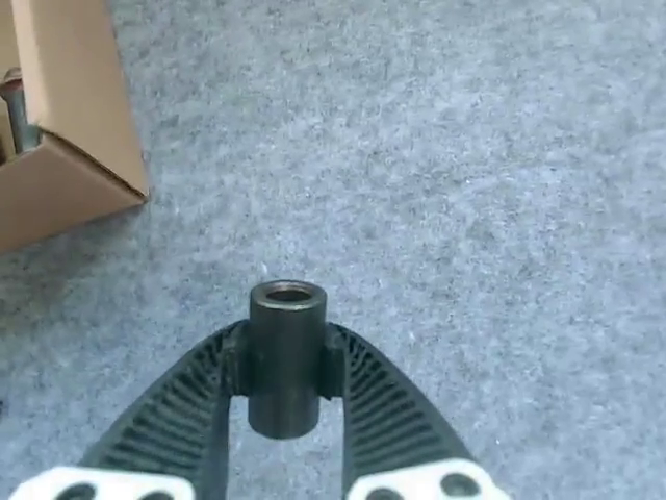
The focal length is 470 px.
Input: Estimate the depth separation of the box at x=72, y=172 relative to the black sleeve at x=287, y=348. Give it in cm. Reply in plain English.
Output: The box at x=72, y=172 sits deeper in the scene than the black sleeve at x=287, y=348, by 4.6 centimetres.
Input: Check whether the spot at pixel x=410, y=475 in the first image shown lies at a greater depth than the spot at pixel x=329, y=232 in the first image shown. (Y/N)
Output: N
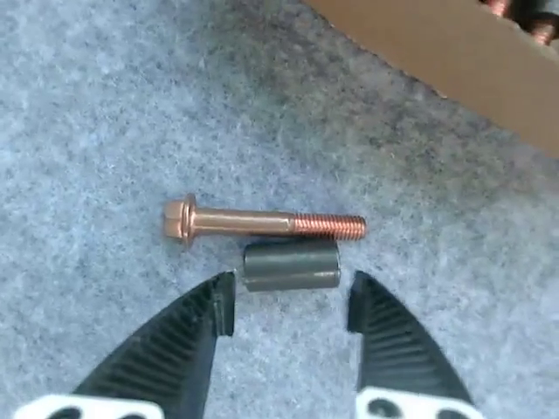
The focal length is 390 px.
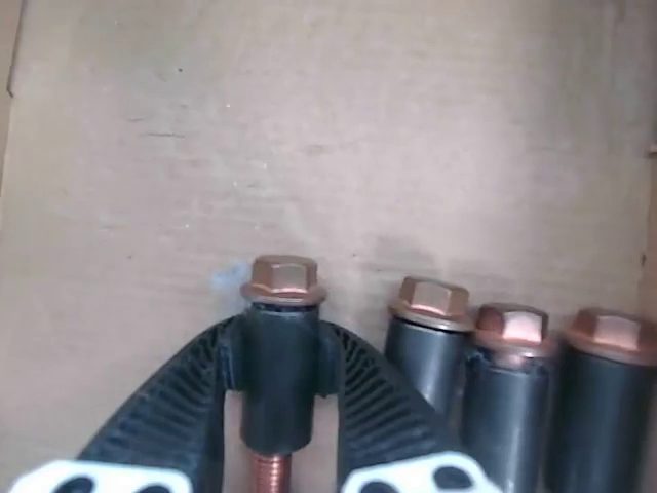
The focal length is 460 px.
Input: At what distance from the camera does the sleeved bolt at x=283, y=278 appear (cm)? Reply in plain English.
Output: From the lens, the sleeved bolt at x=283, y=278 is about 10.9 centimetres away.
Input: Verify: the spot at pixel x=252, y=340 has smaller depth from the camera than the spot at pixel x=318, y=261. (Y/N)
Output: Y
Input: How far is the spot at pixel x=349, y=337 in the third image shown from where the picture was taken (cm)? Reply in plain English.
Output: From the lens, the spot at pixel x=349, y=337 in the third image shown is about 11.4 centimetres away.
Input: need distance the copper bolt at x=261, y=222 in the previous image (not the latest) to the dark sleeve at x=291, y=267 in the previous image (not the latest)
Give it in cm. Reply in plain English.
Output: The segment joining the copper bolt at x=261, y=222 in the previous image (not the latest) and the dark sleeve at x=291, y=267 in the previous image (not the latest) has a length of 2.1 centimetres.
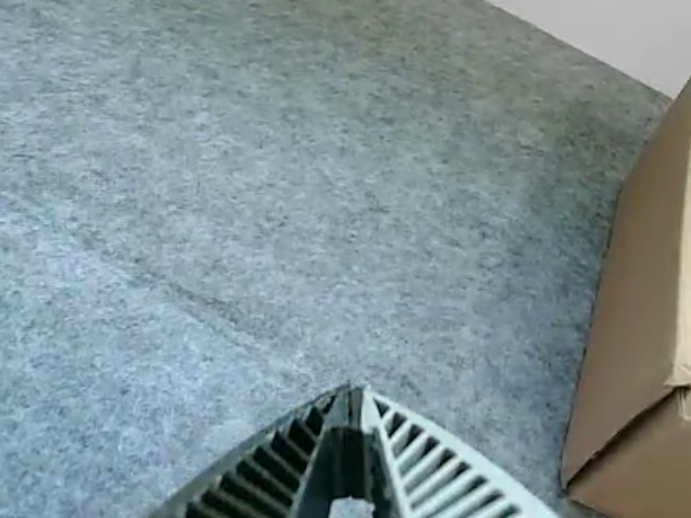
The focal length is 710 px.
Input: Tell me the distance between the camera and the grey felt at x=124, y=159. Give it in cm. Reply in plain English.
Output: The picture puts the grey felt at x=124, y=159 at a depth of 26.6 centimetres.
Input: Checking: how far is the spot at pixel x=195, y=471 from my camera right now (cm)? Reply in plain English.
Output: The estimated depth of the spot at pixel x=195, y=471 from the camera is 19.1 centimetres.
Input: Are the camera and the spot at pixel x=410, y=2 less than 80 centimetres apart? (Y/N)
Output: Y
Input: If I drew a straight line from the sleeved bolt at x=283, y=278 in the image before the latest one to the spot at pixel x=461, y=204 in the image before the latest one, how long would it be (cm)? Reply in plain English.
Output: The actual distance between the sleeved bolt at x=283, y=278 in the image before the latest one and the spot at pixel x=461, y=204 in the image before the latest one is close to 5.3 centimetres.
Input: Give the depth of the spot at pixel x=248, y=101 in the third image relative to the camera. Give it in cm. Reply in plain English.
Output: In camera coordinates, the spot at pixel x=248, y=101 in the third image has a depth of 13.5 centimetres.
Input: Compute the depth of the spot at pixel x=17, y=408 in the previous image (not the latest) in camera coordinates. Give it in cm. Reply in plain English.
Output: Looking through the camera, the spot at pixel x=17, y=408 in the previous image (not the latest) is about 14.4 centimetres away.
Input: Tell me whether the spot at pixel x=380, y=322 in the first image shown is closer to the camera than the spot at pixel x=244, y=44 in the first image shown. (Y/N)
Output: Y
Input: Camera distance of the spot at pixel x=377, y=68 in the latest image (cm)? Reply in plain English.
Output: Seen from the camera, the spot at pixel x=377, y=68 in the latest image lies at a depth of 34.4 centimetres.
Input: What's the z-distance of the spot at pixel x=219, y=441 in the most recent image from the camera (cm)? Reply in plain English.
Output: In camera coordinates, the spot at pixel x=219, y=441 in the most recent image has a depth of 19.9 centimetres.
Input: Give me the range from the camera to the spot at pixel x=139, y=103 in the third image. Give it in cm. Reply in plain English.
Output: From where the picture was taken, the spot at pixel x=139, y=103 in the third image is about 14.1 centimetres away.
